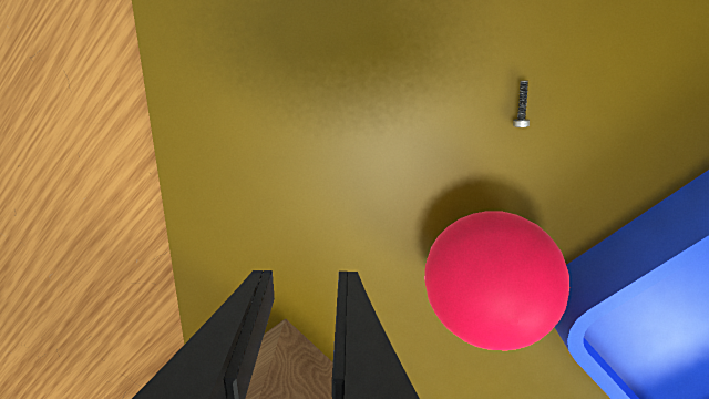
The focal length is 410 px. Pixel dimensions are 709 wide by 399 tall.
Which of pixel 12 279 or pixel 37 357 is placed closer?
pixel 12 279

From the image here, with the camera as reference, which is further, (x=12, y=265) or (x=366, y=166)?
(x=12, y=265)

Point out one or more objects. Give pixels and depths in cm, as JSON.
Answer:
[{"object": "bolt", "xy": [522, 106], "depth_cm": 19.9}, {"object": "ball", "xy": [496, 280], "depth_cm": 17.0}]

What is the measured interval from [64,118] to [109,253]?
83 mm

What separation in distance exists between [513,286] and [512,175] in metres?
0.071

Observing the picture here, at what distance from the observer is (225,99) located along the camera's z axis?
0.692ft

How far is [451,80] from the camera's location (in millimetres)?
202

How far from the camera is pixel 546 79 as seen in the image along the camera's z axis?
0.199m

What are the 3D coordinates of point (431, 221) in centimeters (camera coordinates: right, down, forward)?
(4.3, 1.2, 22.9)

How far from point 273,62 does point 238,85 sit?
2.2cm

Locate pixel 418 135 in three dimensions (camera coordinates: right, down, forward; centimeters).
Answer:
(3.3, -3.3, 21.2)

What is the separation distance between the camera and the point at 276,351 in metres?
0.232

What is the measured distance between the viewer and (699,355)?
0.813ft

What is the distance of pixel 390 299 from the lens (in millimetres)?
249

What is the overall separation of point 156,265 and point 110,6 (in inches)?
5.71

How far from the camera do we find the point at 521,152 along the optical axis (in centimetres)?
21.2

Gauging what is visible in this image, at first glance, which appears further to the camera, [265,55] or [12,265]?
[12,265]

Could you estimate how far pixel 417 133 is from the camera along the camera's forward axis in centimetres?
21.2
